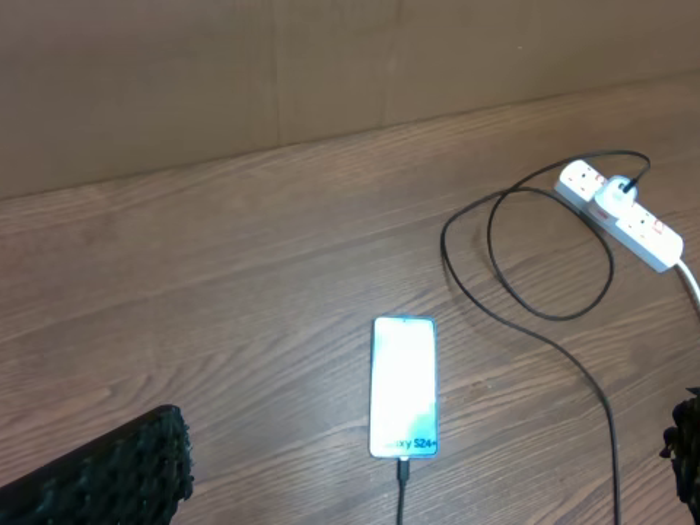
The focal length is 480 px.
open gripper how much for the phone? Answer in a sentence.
The true width of the phone is 7.6 cm.
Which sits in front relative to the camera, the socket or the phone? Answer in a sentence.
Of the two, the socket and the phone, the one nearest the camera is the phone.
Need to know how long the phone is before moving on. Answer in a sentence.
The maximum extent of the phone is roughly 15.8 cm.
